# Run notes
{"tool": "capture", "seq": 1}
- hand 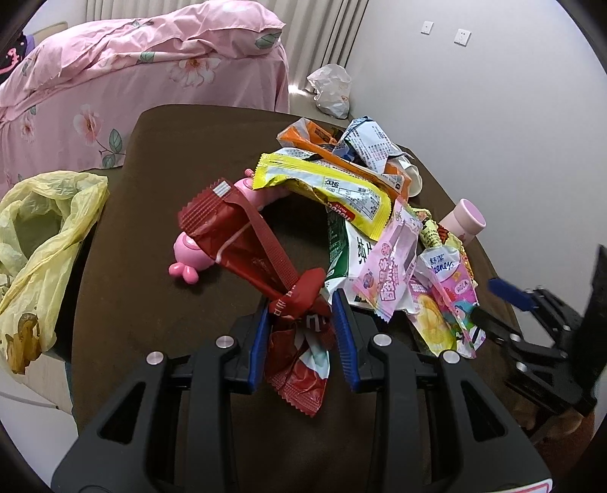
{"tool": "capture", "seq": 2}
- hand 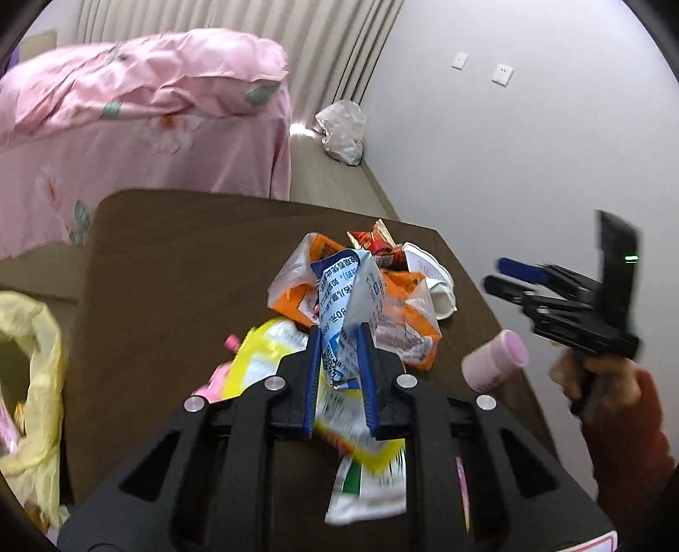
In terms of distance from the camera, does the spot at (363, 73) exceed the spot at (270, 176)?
yes
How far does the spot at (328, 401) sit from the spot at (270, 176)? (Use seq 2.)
about 0.396 m
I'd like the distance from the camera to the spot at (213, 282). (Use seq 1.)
about 0.152 m
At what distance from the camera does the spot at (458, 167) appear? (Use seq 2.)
about 0.916 m
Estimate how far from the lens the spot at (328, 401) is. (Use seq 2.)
about 0.133 m
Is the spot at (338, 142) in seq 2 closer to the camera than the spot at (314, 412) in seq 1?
no
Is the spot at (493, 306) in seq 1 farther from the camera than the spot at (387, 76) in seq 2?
no
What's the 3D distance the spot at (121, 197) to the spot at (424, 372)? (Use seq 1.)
about 0.245 m
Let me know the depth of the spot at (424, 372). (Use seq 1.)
about 0.061 m
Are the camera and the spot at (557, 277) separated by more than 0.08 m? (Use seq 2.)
yes
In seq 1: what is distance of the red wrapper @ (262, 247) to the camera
about 0.097 m
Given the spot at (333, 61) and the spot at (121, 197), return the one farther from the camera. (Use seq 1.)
the spot at (333, 61)
